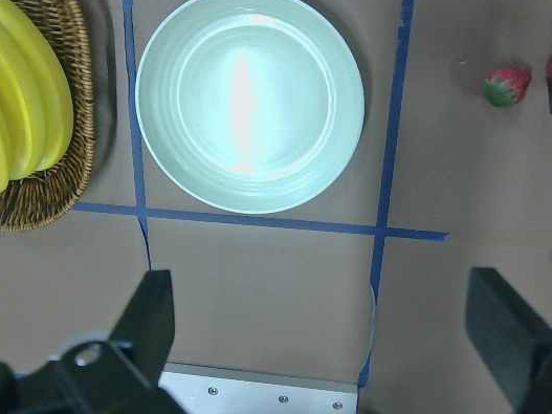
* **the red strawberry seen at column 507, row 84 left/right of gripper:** Right
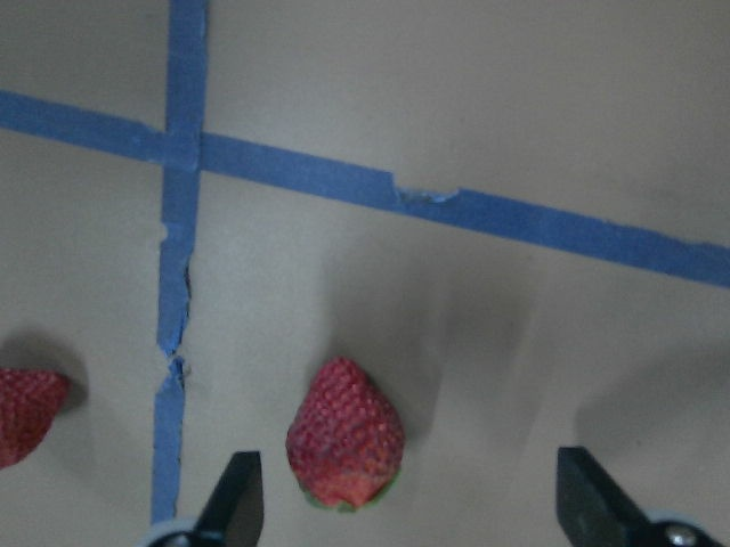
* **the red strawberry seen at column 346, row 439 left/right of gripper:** Left
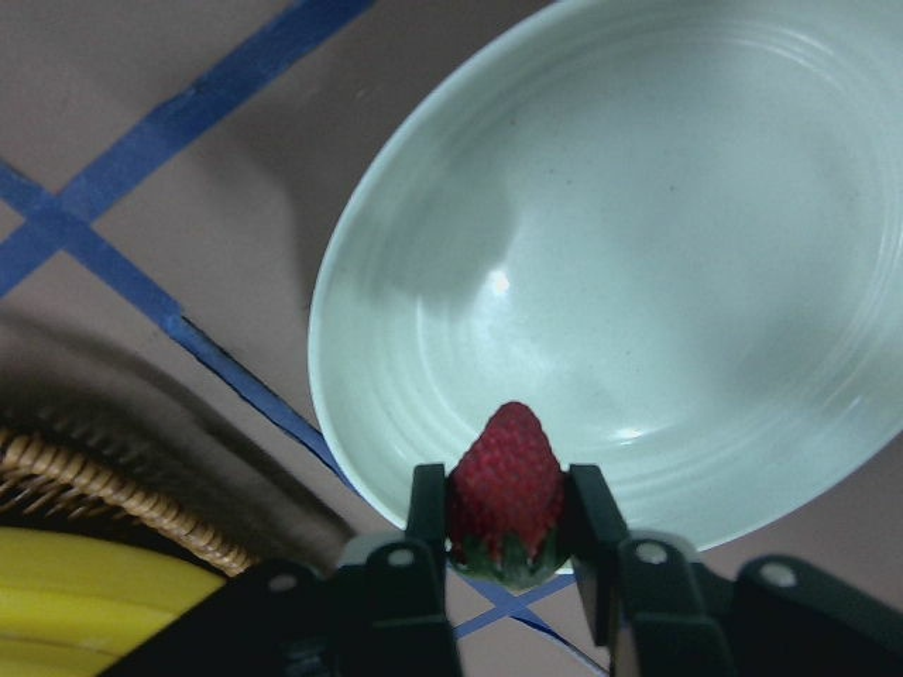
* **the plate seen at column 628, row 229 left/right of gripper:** Right
